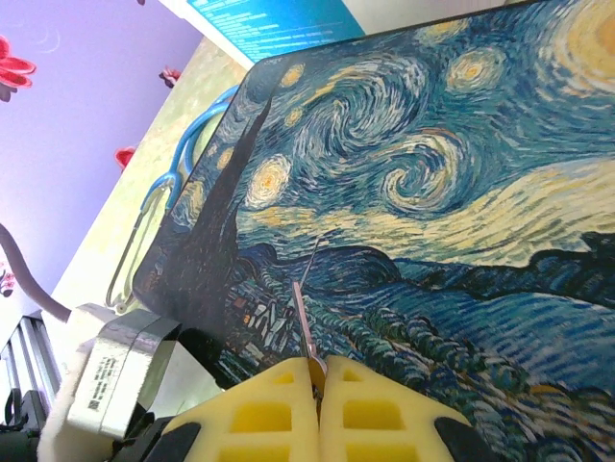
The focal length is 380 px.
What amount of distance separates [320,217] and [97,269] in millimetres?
471

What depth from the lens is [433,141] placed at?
0.134m

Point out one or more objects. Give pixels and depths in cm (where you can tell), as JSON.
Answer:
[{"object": "key", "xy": [304, 314]}, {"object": "Starry Night box", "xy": [461, 193], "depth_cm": 11.8}]

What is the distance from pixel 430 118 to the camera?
139mm

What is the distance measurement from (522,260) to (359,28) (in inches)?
8.23

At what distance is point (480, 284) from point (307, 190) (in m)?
0.087

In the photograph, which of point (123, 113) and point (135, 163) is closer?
point (135, 163)

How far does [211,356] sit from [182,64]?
70.7 centimetres

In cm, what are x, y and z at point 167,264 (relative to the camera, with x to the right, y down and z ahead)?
(-8.4, 1.9, 22.0)

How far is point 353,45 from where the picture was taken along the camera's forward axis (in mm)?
192

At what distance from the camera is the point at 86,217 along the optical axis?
0.666 metres

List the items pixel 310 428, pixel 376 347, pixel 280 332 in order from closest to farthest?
pixel 310 428 < pixel 376 347 < pixel 280 332

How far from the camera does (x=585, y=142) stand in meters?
0.101

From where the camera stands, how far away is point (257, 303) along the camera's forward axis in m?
0.158

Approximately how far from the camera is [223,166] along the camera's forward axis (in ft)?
0.745

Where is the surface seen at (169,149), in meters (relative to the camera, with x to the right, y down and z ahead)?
(-0.202, -0.117, 0.535)

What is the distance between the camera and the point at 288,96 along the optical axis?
0.697 ft

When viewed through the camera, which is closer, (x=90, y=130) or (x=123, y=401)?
(x=123, y=401)
